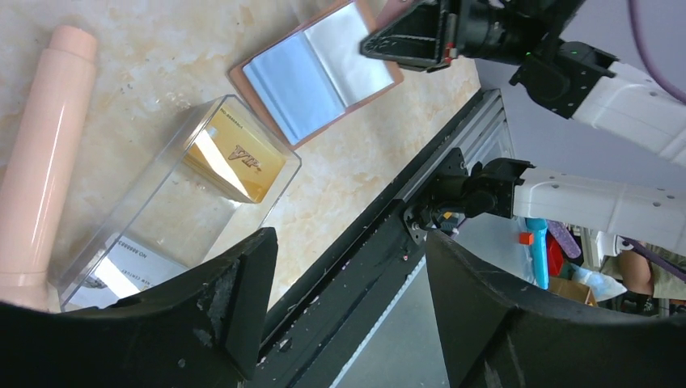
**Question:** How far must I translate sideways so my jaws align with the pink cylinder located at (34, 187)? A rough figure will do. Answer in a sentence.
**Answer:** The lateral offset of the pink cylinder located at (34, 187) from the gripper fingertips is 21 centimetres left.

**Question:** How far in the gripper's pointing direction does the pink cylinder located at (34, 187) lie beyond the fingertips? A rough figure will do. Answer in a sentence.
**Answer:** Moving straight along its axis, the tool tip reaches the level of the pink cylinder located at (34, 187) after 7 centimetres.

